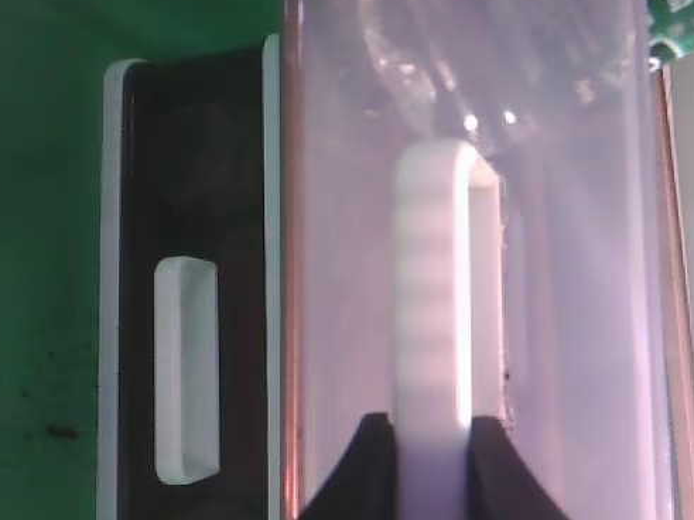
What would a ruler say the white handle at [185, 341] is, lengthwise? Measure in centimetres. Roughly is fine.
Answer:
around 10 centimeters
